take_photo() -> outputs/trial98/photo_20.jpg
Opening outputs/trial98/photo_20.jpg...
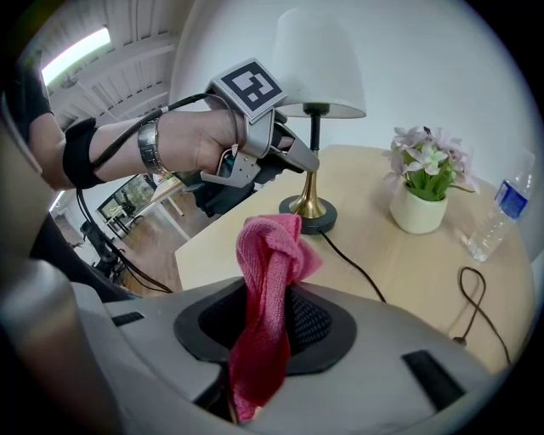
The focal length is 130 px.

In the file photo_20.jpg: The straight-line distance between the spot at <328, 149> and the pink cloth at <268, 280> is 797 millimeters.
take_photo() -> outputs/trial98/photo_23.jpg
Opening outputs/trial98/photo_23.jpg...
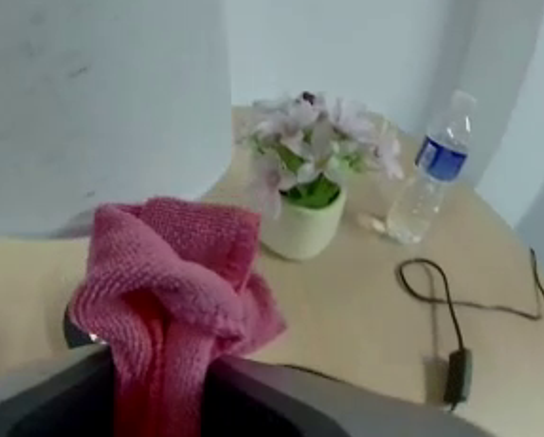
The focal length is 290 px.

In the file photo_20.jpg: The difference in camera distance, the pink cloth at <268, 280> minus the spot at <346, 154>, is -464 millimeters.
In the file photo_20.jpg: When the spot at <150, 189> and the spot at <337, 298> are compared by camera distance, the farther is the spot at <150, 189>.
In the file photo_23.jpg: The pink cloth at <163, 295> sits 81 millimeters from the camera.
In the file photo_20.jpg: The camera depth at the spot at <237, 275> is 245 millimeters.
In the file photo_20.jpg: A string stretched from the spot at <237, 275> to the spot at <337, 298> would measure 223 millimeters.
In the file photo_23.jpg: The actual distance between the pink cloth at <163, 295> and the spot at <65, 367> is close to 38 millimeters.
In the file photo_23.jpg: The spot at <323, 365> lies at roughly 290 millimeters from the camera.
